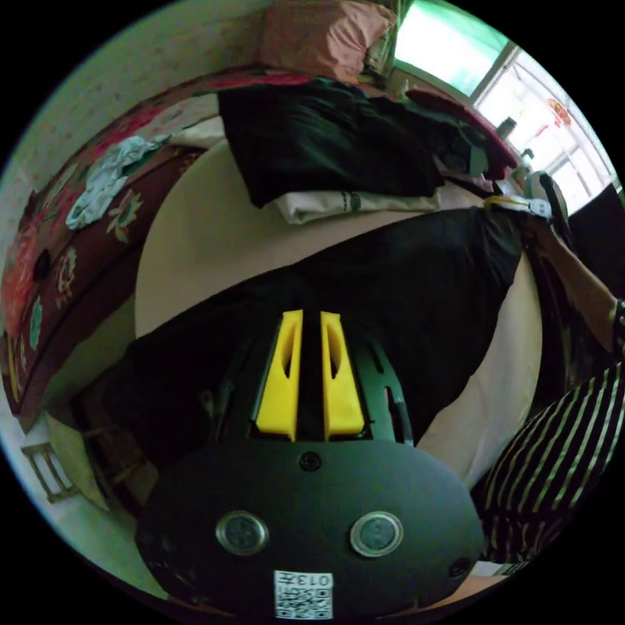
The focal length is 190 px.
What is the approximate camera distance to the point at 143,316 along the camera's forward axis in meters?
0.27

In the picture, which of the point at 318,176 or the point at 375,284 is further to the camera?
the point at 375,284

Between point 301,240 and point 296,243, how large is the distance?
1.2cm

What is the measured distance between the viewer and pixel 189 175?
34.1 cm

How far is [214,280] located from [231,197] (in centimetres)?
19.2

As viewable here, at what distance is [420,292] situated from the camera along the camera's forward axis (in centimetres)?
36.5

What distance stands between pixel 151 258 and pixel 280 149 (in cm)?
31.9

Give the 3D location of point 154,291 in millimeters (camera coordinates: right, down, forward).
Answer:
(-299, -41, 284)

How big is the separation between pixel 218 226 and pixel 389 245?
350 mm

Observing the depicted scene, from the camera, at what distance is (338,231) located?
36.0 centimetres

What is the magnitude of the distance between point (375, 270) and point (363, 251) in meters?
0.05

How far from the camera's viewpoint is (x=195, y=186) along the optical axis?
0.34 meters

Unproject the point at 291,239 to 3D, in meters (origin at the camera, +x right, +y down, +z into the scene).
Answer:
(-0.040, -0.138, 0.341)

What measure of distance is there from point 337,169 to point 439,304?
13.54 inches

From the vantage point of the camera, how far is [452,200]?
1.536ft

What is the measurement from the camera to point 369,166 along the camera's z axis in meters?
0.30

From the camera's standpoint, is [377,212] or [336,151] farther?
[377,212]

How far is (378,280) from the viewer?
350mm

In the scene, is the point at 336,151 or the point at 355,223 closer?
the point at 336,151

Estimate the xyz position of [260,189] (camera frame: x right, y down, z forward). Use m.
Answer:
(-0.076, -0.179, 0.237)

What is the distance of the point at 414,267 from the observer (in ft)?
1.21
